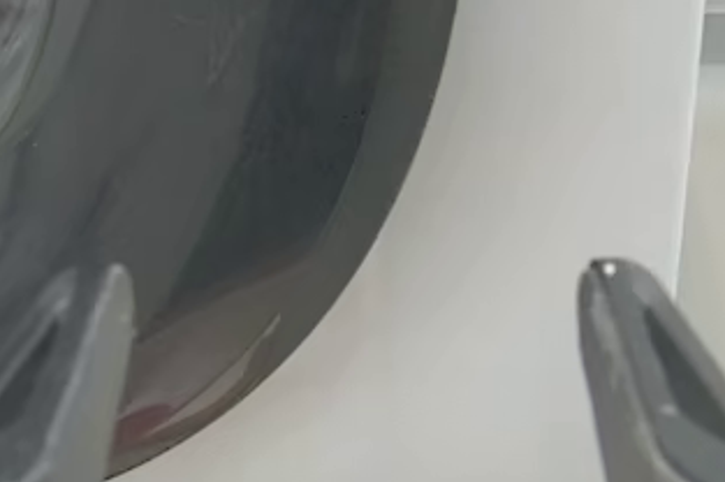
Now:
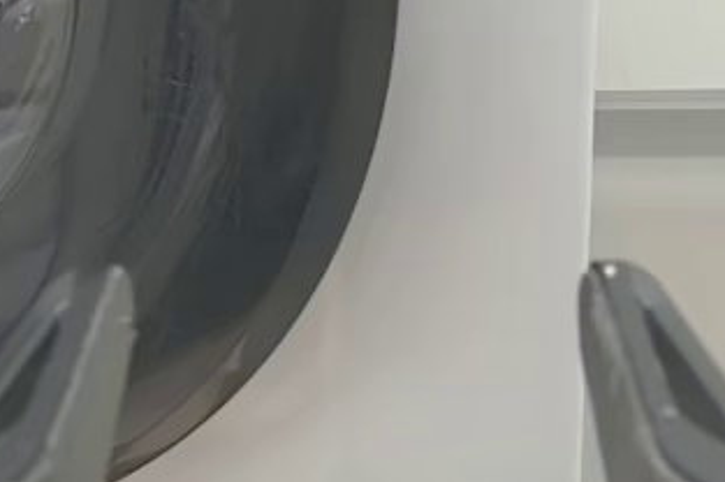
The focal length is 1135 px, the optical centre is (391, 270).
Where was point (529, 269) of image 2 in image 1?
[613, 212]
